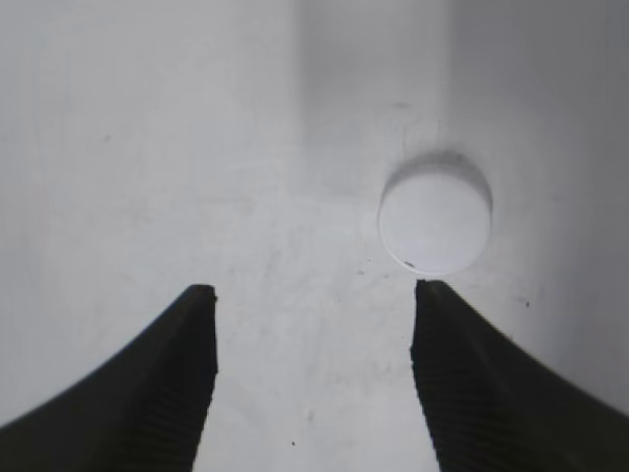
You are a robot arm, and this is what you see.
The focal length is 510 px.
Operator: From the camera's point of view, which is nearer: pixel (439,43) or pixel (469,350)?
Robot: pixel (469,350)
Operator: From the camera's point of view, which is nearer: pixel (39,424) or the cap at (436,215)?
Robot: pixel (39,424)
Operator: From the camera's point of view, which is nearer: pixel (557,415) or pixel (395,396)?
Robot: pixel (557,415)
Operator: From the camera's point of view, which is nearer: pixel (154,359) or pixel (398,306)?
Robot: pixel (154,359)
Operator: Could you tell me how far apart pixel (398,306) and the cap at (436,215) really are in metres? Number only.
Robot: 0.043
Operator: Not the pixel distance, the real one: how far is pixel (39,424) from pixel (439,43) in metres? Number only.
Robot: 0.148
